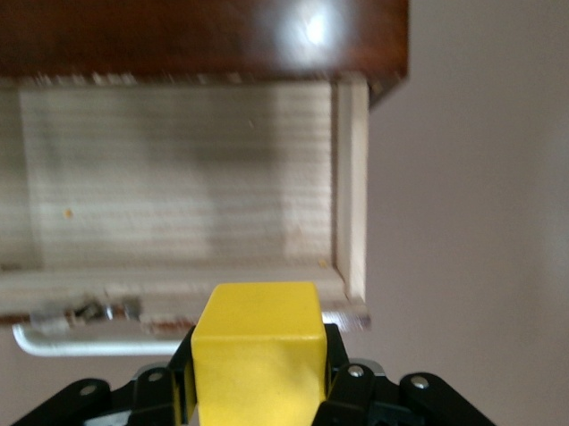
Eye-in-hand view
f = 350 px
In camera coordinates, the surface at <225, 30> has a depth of 0.173 metres.
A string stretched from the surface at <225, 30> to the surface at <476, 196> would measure 0.335 metres.
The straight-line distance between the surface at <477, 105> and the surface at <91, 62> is 0.375 metres.
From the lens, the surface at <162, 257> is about 0.275 metres away.
